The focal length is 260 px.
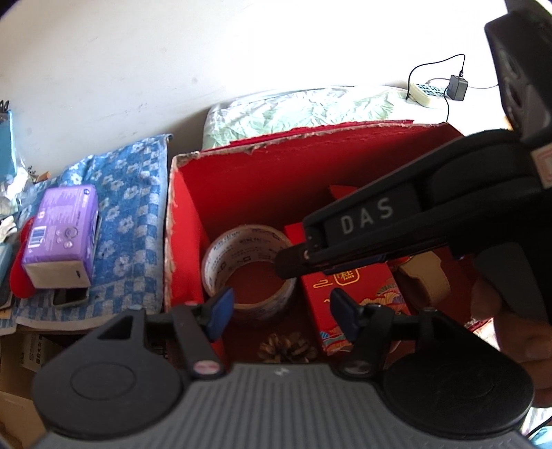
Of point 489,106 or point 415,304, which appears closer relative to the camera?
point 415,304

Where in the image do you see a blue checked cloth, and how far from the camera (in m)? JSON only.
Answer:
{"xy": [131, 214], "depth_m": 0.349}

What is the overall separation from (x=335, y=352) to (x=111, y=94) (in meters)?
0.651

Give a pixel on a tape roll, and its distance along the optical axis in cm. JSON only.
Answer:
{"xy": [248, 269], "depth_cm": 26.5}

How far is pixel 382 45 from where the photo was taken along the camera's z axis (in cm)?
48.3

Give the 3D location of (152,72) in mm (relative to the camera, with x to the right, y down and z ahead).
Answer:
(-291, -347, 432)

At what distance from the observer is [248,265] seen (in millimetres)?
267

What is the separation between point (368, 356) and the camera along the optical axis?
65 millimetres

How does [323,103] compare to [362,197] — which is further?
[323,103]

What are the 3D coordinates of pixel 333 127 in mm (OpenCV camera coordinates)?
(43, -89, 209)

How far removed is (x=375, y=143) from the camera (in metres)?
0.227

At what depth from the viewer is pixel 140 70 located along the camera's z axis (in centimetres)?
42.0

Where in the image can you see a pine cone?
(288, 349)

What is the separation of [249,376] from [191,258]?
0.138 metres

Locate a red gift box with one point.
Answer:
(351, 290)

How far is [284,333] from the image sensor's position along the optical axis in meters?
0.210

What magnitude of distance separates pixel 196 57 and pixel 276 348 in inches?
21.98

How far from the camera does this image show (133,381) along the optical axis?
4.7cm

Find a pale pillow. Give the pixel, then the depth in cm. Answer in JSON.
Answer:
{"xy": [293, 110], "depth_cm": 49.0}

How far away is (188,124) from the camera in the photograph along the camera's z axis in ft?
1.831

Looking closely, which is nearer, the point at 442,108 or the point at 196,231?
the point at 196,231

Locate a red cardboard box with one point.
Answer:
(186, 221)

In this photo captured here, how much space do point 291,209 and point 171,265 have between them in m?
0.160
